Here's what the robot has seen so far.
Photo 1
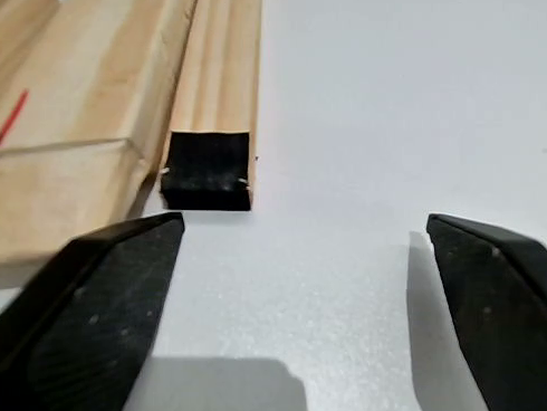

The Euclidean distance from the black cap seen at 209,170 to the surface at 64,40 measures 7cm.
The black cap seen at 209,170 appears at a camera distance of 10cm.
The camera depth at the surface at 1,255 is 9cm.
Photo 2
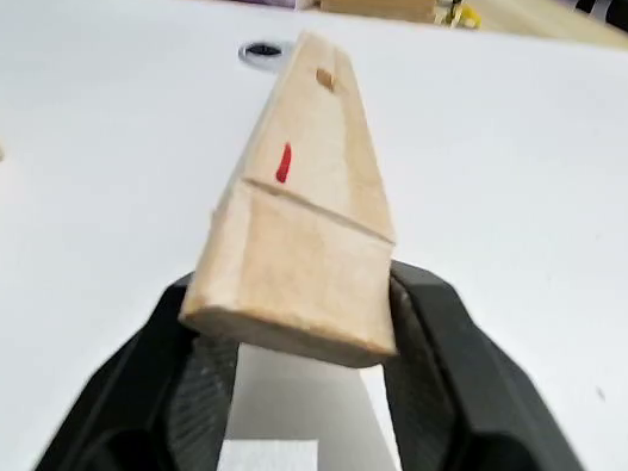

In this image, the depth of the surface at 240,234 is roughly 7cm.
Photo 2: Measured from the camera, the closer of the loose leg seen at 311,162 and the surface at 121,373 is the surface at 121,373.
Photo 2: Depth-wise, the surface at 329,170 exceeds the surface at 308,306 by 4cm.
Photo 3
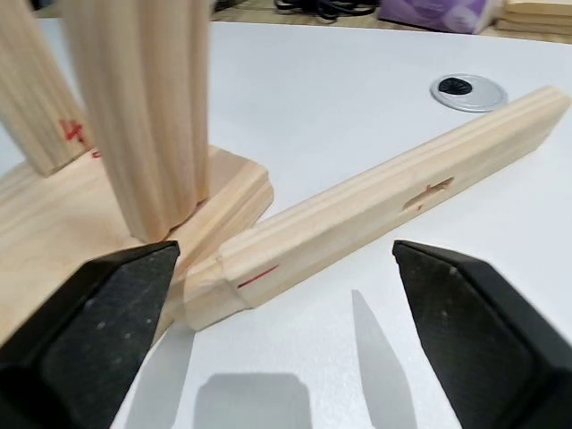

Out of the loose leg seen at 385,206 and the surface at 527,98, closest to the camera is the loose leg seen at 385,206.
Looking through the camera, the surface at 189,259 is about 13cm away.
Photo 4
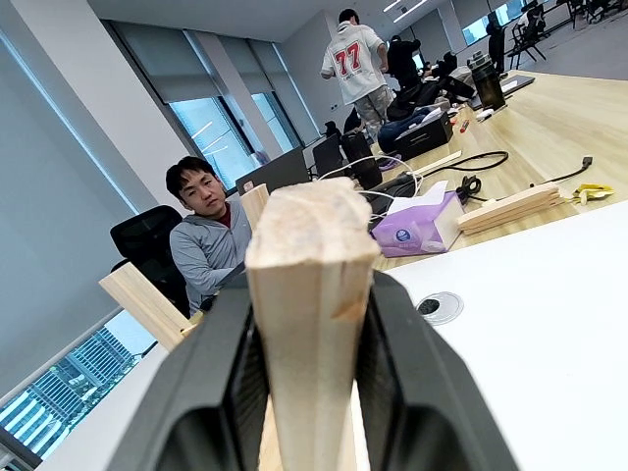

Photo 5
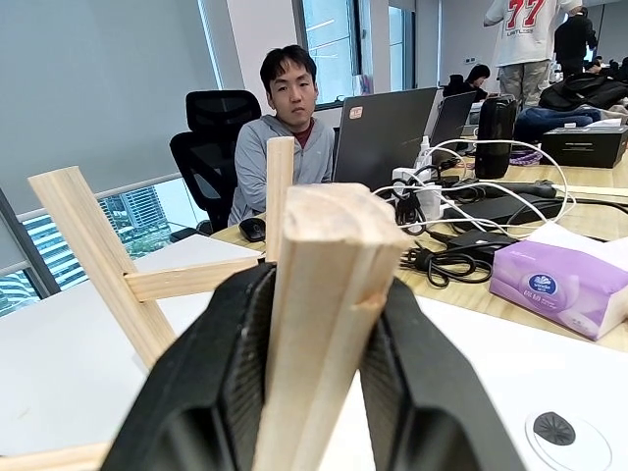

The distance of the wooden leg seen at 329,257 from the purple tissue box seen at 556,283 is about 36cm.
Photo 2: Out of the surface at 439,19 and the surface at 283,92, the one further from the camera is the surface at 439,19.
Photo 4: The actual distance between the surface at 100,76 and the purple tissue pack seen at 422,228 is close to 200cm.
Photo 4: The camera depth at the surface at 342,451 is 10cm.
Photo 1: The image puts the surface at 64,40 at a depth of 12cm.
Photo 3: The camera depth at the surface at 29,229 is 14cm.
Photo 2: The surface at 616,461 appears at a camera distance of 10cm.
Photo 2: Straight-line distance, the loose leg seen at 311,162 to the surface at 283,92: 4cm.
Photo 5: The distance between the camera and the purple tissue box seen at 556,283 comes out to 32cm.
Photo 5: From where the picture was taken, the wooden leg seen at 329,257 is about 6cm away.
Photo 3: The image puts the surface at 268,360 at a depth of 12cm.
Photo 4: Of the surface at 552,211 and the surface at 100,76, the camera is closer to the surface at 552,211.
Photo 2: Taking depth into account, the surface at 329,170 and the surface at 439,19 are 42cm apart.
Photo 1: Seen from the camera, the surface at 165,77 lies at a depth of 12cm.
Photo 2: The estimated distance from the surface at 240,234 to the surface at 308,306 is 2cm.
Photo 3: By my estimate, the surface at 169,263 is 9cm from the camera.
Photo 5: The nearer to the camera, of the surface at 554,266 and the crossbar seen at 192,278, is the crossbar seen at 192,278.
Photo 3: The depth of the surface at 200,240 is 13cm.
